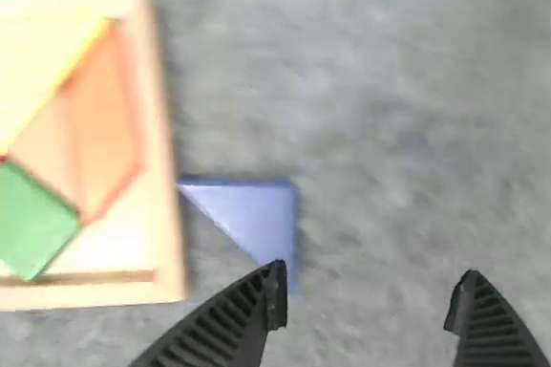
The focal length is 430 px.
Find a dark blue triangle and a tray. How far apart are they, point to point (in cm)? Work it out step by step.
Dark blue triangle: at (250, 218), depth ≈ 18.0 cm
Tray: at (164, 177), depth ≈ 17.4 cm
Gap across the image ≈ 3.8 cm
Depth gap = 18.0 - 17.4 = 0.6 cm
Straight-line distance = sqrt(gap across the image^2 + depth gap^2) = sqrt(3.8^2 + 0.6^2) = 3.8 cm
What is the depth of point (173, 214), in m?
0.179
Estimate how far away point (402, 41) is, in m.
0.176
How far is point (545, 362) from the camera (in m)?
0.088
